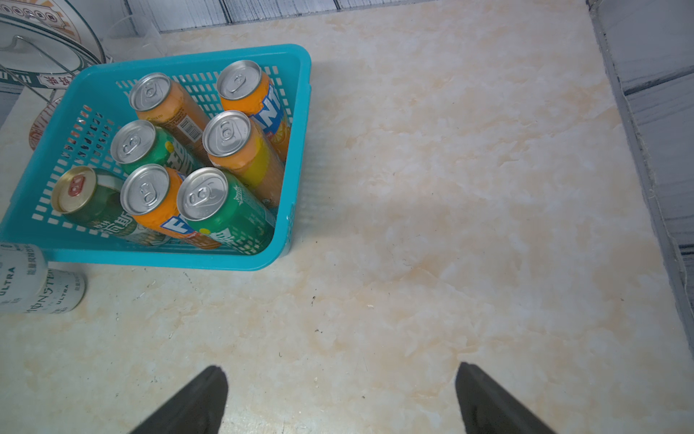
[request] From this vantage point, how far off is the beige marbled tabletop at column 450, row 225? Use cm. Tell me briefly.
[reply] Somewhere near 30.3cm.
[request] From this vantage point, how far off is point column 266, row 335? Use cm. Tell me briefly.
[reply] Somewhere near 30.1cm.
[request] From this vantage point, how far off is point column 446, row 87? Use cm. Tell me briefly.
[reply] Somewhere near 36.1cm.
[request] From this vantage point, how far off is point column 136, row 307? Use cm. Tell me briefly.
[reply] Somewhere near 33.9cm.
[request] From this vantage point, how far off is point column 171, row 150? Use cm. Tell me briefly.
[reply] Somewhere near 27.7cm.
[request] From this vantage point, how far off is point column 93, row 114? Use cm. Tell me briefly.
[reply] Somewhere near 34.6cm.
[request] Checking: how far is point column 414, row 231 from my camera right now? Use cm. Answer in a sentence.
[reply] The camera is 30.8cm from point column 414, row 231.
